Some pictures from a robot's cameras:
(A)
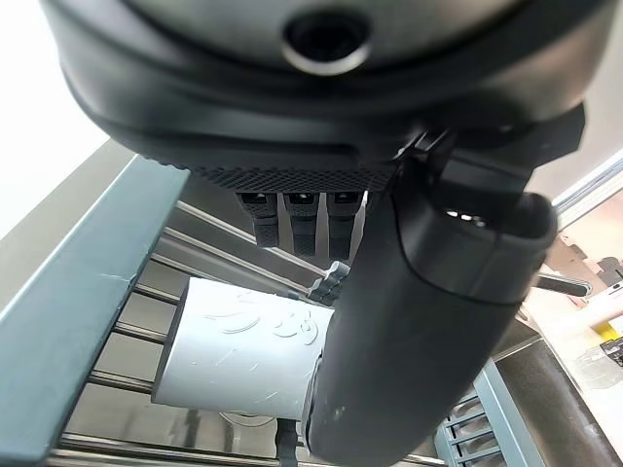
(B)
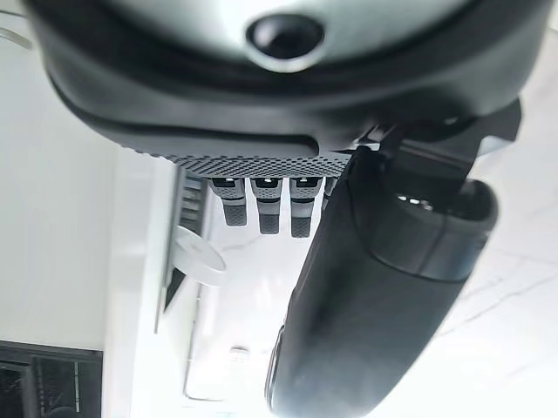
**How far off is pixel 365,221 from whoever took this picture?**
6.3 cm

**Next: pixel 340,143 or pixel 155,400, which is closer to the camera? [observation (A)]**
pixel 340,143

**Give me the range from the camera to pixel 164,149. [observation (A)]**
6.0 cm

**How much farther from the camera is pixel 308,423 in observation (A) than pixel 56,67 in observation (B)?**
4.3 cm

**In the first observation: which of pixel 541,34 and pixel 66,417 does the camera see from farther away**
pixel 66,417

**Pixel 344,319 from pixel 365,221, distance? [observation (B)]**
2.7 cm

